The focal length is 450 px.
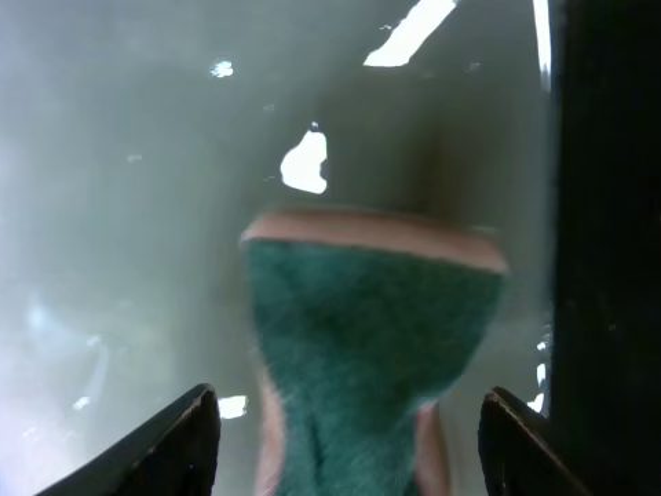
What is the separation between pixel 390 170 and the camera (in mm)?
105

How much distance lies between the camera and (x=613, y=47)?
78mm

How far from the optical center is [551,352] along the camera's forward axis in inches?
4.41

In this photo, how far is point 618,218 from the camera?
81 millimetres

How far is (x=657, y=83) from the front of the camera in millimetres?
69

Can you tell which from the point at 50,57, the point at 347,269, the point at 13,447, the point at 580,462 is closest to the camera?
the point at 580,462

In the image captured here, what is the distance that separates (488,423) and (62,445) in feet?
0.409

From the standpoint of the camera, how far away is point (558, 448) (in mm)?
65

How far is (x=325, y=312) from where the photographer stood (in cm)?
8.7

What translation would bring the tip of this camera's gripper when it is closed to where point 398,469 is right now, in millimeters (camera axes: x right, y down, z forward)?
(12, 14, 2)

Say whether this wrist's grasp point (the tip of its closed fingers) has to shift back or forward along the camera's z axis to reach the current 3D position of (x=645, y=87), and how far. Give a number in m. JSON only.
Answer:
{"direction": "back", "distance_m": 0.023}

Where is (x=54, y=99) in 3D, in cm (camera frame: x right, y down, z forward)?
(-6.6, -3.5, 10.8)

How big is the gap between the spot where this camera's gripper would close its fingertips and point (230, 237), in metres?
0.050

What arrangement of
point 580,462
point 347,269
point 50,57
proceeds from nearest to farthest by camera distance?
point 580,462 → point 347,269 → point 50,57

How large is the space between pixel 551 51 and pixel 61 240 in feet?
0.416

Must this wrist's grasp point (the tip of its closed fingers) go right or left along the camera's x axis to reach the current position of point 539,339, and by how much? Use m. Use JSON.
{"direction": "right", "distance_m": 0.050}

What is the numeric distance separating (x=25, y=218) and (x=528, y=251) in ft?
0.419

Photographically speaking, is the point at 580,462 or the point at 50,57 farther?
the point at 50,57

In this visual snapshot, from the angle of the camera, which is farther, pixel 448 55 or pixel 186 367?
pixel 186 367

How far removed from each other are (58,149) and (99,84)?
0.020 metres

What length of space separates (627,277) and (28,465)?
171 millimetres

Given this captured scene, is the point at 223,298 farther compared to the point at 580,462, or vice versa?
the point at 223,298

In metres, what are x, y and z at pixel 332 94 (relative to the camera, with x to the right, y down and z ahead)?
(0.001, -0.035, 0.101)

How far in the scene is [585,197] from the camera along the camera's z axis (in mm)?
91

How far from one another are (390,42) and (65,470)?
154 millimetres

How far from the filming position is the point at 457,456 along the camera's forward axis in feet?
0.409

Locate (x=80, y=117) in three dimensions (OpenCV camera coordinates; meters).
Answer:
(-0.060, -0.031, 0.109)
